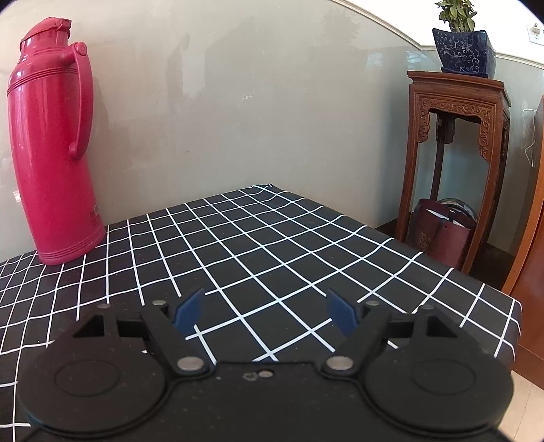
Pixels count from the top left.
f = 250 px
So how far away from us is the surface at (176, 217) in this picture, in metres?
Looks like 0.411 metres.
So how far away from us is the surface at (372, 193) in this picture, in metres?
Looks like 0.821 metres.
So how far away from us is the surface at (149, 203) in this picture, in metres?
Looks like 0.451 metres.
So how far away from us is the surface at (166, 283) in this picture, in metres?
Looks like 0.252 metres.
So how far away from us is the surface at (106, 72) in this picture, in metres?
Looks like 0.314 metres.
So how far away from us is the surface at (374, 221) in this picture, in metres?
Looks like 0.881 metres.
